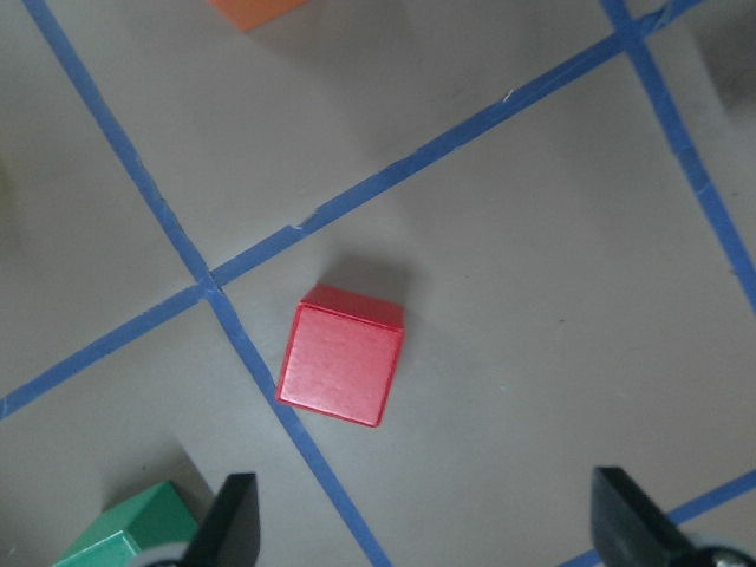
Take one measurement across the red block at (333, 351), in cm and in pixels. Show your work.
Physical size ≈ 4.8 cm
Endpoints: (289, 340), (394, 368)
Size in pixels = √((394 − 289)² + (368 − 340)²) = 109 px
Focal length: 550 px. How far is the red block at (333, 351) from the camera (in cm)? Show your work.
Depth = focal length × physical size / size in pixels = 550 × 4.8 / 109 = 24.2 cm
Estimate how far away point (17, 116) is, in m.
0.280
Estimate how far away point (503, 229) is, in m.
0.280
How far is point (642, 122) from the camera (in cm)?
26.9
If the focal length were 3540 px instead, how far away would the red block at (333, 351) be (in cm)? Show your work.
Depth = focal length × physical size / size in pixels = 3540 × 4.8 / 109 = 155.9 cm
